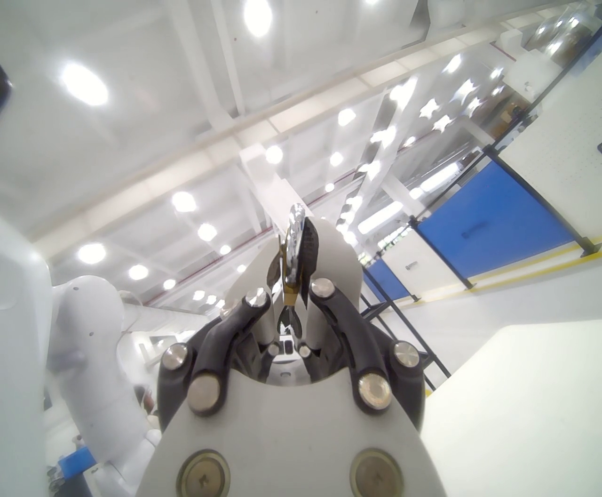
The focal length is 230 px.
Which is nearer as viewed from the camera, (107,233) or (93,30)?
(93,30)

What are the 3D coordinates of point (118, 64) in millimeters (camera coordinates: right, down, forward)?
(-1835, -1731, 2089)

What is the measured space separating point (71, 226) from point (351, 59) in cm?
458.0

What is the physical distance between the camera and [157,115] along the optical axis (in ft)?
8.769

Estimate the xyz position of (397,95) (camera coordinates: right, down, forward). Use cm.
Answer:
(173.8, -255.6, 399.5)

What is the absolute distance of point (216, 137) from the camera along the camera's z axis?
303.6 cm

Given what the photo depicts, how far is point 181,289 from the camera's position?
5.291 meters

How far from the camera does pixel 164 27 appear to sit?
2.066 meters

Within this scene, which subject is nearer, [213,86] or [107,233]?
[213,86]

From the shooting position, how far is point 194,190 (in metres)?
3.486

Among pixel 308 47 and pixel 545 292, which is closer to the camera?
pixel 545 292

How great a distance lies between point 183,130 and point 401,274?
406.1 centimetres

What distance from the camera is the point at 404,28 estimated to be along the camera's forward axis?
11.236 feet

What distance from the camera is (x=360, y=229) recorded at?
638.0cm

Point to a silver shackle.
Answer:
(292, 250)

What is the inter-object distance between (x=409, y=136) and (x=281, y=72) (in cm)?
351.8

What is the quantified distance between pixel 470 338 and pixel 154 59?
4.084 m

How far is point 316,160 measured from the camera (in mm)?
4485
